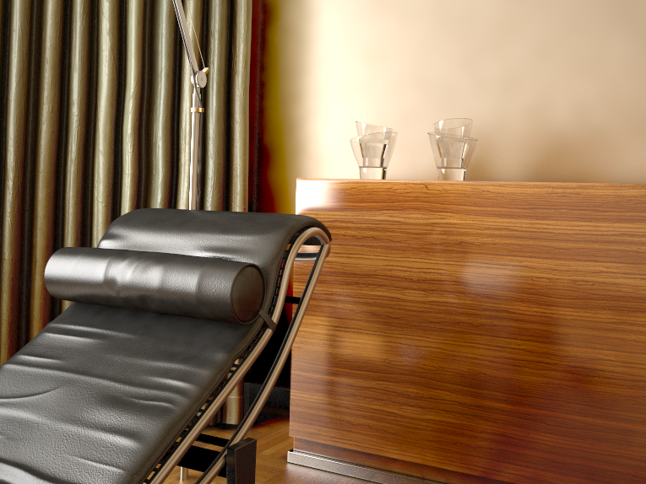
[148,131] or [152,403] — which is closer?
[152,403]

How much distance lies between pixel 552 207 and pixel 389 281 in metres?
0.52

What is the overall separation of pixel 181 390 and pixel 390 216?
92 cm

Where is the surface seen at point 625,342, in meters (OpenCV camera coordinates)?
(0.76, 0.25, 1.90)

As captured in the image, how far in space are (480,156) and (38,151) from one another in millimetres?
1522

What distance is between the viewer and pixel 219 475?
158 centimetres

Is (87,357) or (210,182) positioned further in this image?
(210,182)

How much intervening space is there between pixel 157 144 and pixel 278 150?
488 mm

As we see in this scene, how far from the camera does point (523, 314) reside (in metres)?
2.02

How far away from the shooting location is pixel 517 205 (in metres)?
2.01

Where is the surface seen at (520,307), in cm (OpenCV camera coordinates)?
(53, 18, 203)

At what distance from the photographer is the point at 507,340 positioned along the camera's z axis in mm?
2050

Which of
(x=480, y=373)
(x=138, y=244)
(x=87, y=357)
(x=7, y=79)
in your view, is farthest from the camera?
(x=7, y=79)

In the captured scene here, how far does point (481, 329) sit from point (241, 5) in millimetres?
1467

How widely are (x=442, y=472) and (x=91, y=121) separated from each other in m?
1.68

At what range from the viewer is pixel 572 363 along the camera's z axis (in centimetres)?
197

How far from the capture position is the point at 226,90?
2.77 metres

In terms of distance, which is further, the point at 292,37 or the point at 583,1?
the point at 292,37

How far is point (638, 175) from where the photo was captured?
226 cm

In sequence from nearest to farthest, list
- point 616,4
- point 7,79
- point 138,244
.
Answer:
point 138,244, point 616,4, point 7,79

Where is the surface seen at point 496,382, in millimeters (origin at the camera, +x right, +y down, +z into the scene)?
(475, 381, 2070)

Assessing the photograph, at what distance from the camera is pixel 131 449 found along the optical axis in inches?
54.9

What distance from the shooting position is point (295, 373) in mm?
2390
